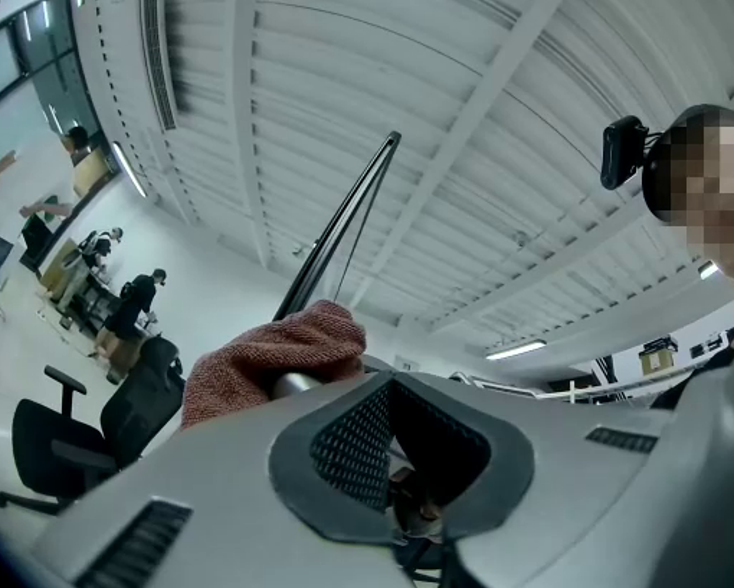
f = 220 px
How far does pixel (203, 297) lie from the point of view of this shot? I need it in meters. 3.25 m.
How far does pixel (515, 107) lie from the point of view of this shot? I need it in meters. 0.79 m.
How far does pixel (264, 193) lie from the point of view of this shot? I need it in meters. 2.32 m.
